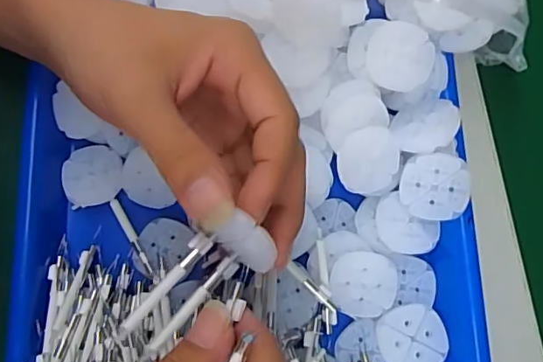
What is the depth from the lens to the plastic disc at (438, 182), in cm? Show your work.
Edges: (399, 185), (470, 185)
Real span parallel to the image plane ~ 3.8 cm
Span in pixels = 470 - 399 = 71 px
Focal length ~ 520 px
Depth = focal length * real span / span in pixels = 520 * 3.8 / 71 = 27.8 cm
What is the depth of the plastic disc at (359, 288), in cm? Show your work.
Edges: (329, 284), (398, 284)
Real span parallel to the image plane ~ 3.7 cm
Span in pixels = 398 - 329 = 69 px
Depth = focal length * real span / span in pixels = 520 * 3.7 / 69 = 27.9 cm
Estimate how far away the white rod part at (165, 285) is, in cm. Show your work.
Edges: (212, 235), (118, 337)
Real span parallel to the image plane ~ 5.5 cm
Span in pixels = sqrt((212 - 118)**2 + (337 - 235)**2) = 139 px
Depth = focal length * real span / span in pixels = 520 * 5.5 / 139 = 20.6 cm
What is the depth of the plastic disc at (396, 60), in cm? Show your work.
Edges: (399, 20), (399, 92)
Real span parallel to the image plane ~ 3.8 cm
Span in pixels = 92 - 20 = 72 px
Depth = focal length * real span / span in pixels = 520 * 3.8 / 72 = 27.4 cm
